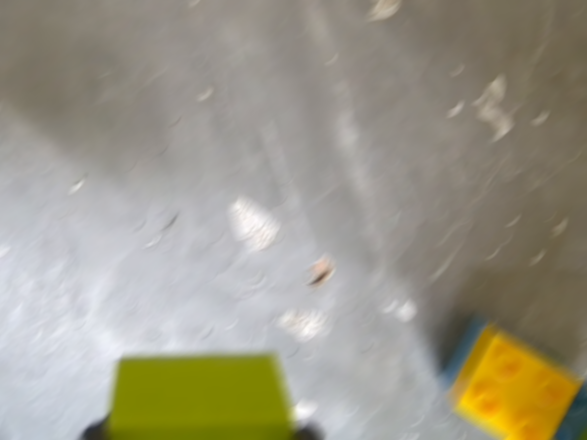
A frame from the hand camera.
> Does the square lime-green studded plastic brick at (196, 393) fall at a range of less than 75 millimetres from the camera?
No
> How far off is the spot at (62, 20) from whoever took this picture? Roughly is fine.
141 millimetres
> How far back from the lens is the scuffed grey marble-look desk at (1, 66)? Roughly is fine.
136 millimetres
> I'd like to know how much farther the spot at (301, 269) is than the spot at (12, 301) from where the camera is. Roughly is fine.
54 millimetres
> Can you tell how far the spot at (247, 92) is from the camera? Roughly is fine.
178 millimetres
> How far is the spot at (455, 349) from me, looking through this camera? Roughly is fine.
267 millimetres
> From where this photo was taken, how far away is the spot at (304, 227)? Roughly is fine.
207 millimetres
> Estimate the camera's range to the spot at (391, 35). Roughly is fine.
201 millimetres
